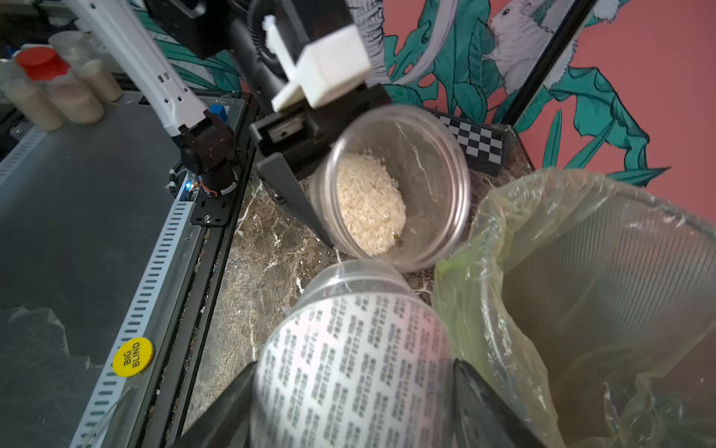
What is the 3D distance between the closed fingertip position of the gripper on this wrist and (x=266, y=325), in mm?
364

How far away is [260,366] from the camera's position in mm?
77

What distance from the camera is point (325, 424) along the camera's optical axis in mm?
64

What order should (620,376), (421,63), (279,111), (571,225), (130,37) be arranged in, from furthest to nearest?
(421,63), (130,37), (620,376), (571,225), (279,111)

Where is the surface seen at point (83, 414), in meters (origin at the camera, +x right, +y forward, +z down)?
(-0.368, 0.339, 0.232)

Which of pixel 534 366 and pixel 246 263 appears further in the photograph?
pixel 246 263

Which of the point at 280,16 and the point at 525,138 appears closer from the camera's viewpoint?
the point at 280,16

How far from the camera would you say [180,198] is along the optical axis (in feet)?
1.698

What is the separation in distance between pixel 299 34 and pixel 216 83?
28.71 inches

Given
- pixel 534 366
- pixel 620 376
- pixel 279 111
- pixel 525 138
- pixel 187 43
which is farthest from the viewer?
pixel 525 138

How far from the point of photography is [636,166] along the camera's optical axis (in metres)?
0.456

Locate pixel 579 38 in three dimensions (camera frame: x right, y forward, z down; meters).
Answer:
(0.506, 0.563, -0.403)

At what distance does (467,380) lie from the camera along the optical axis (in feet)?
0.241

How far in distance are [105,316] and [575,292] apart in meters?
0.682

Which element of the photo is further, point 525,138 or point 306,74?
point 525,138

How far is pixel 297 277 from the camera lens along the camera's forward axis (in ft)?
1.504

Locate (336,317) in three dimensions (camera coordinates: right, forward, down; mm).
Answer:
(-5, 72, 23)

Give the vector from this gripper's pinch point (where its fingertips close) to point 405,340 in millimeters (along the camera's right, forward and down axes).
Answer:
(14, -22, -21)

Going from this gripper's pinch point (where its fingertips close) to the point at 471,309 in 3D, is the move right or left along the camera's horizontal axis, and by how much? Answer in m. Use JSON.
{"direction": "right", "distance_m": 0.079}

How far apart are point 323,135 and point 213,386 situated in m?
0.378

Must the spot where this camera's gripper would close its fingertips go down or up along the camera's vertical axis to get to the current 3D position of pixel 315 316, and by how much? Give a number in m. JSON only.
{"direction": "up", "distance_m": 0.027}

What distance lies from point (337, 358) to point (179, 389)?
0.432m

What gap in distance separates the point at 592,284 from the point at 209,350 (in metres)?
0.525

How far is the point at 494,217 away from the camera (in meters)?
0.189

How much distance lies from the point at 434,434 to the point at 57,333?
57.8 cm

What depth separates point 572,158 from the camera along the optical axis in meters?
0.574

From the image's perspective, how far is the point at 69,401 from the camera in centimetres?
34.4
